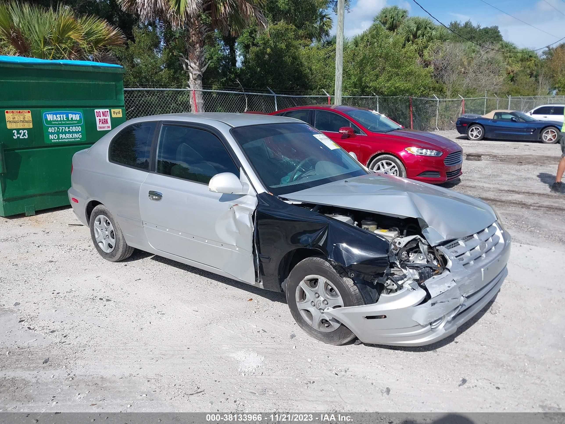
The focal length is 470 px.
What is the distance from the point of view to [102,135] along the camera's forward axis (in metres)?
8.12

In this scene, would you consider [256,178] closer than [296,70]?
Yes

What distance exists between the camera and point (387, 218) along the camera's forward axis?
12.6 ft

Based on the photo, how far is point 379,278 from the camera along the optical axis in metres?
3.26

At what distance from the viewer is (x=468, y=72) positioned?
35094mm

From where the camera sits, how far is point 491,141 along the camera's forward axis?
1861cm

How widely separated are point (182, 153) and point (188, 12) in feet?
25.2

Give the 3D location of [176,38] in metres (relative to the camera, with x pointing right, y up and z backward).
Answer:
(-3.72, 6.05, -16.41)

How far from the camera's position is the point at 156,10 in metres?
11.4

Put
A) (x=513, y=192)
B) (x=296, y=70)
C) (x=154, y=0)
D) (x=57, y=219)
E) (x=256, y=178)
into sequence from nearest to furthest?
(x=256, y=178) < (x=57, y=219) < (x=513, y=192) < (x=154, y=0) < (x=296, y=70)

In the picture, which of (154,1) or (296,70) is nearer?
(154,1)

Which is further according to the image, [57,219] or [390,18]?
[390,18]

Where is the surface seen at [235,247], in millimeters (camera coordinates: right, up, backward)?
(-399, -302, -4012)

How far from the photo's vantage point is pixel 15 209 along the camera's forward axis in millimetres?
7242

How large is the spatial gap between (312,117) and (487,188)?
3790 mm

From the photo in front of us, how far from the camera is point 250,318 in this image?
4.16m

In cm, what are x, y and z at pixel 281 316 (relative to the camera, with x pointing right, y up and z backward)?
(-1, -93, -418)

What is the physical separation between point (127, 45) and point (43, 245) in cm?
1451

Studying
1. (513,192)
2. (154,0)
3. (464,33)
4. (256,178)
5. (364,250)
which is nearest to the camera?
(364,250)

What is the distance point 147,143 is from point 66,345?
213cm

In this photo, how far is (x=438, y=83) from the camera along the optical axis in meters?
32.6

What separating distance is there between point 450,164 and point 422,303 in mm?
6318

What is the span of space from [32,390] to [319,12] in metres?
26.7
